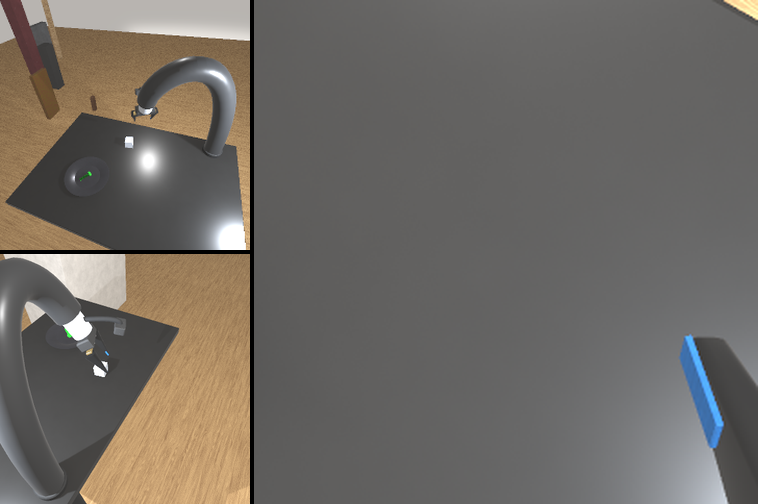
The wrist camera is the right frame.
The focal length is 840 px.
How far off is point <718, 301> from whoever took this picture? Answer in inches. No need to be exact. 11
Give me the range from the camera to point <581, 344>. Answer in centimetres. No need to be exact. 27
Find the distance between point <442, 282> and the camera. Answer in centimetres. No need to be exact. 26
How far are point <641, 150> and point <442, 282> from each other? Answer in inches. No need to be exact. 3
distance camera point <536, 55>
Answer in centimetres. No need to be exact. 25
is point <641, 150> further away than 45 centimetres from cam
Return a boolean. False
